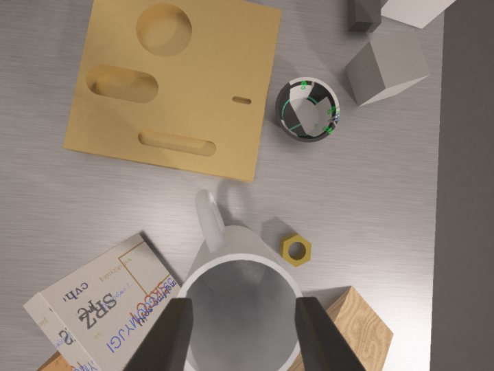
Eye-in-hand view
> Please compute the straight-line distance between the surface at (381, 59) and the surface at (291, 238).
16.9 cm.
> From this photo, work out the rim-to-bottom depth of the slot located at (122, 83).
1.5 cm.
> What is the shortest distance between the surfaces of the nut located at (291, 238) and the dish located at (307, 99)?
8.2 cm.
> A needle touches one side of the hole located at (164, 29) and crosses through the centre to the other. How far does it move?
4.8 cm.
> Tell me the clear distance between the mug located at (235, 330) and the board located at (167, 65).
2.5 cm.
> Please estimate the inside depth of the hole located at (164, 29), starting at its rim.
1.0 cm.
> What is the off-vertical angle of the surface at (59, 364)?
90°.
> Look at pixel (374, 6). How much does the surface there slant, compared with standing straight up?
90°.
